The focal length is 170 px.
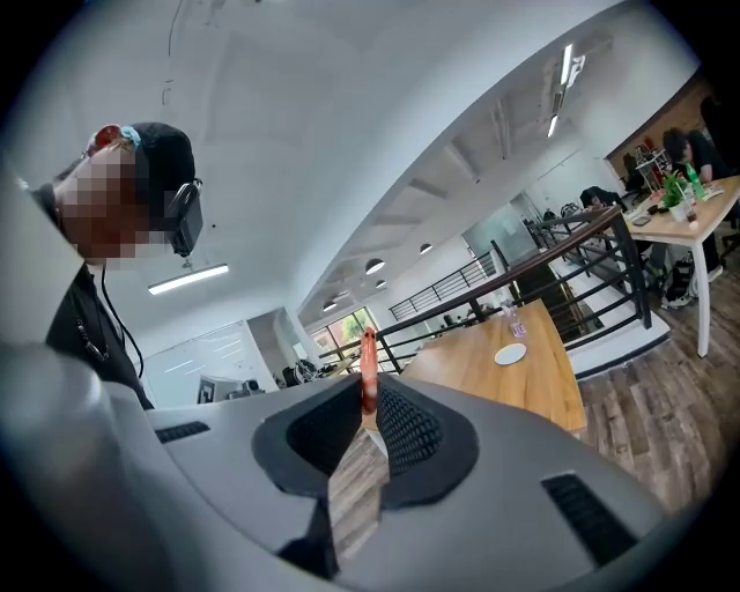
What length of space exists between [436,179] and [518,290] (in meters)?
3.591

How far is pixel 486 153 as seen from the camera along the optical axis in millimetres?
3151

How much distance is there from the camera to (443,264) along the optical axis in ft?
19.437

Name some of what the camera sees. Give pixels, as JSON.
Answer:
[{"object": "smooth wooden table", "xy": [542, 387]}]

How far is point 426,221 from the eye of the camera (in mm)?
5676

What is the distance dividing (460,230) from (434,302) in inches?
106.48

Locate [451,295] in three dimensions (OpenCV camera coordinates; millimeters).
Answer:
(2787, 91, 5799)

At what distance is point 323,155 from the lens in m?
1.616

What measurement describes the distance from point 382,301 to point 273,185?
6434 mm

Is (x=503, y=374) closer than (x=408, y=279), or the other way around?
(x=503, y=374)

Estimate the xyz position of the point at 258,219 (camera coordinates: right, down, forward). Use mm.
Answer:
(-1689, -1102, 2240)

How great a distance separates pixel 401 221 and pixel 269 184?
3.704m

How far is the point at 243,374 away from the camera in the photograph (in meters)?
2.222

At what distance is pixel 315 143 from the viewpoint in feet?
5.288

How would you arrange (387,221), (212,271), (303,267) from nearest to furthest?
1. (212,271)
2. (303,267)
3. (387,221)

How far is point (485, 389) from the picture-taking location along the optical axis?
51.8 centimetres

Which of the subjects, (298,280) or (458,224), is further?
(458,224)

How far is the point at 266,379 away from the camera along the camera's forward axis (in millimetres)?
2386
